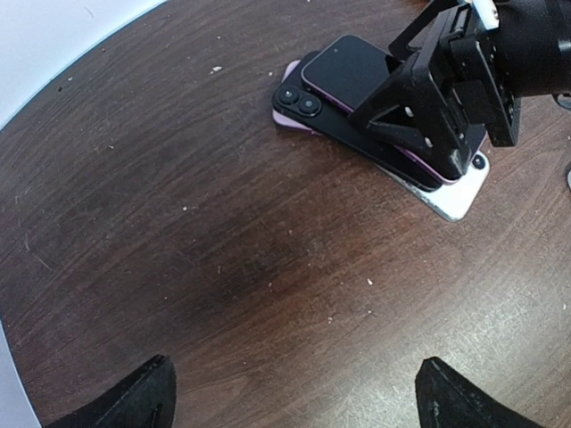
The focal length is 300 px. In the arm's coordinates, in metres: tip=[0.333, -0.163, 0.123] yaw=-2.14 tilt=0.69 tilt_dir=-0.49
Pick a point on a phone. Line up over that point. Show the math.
Phone: at (294, 102)
Spot straight below the gripper: (306, 339)
Gap right in the image ≈ -0.008 m
Gap up in the image ≈ 0.172 m
Image right, in the arm's axes = (cos(yaw), sin(yaw)) = (cos(-2.14), sin(-2.14)) = (-0.539, -0.842)
Image up, in the arm's axes = (-sin(yaw), cos(yaw)) = (0.842, -0.539)
Move = gap right × image right + gap up × image up = -0.008 × (-0.539, -0.842) + 0.172 × (0.842, -0.539) = (0.149, -0.086) m
Target = tip + move = (0.333, -0.163) + (0.149, -0.086) = (0.482, -0.249) m
Length of the move = √(0.149² + (-0.086)²) = 0.172 m
Lined up already (within 0.02 m)? 0.172 ≥ 0.02, so no
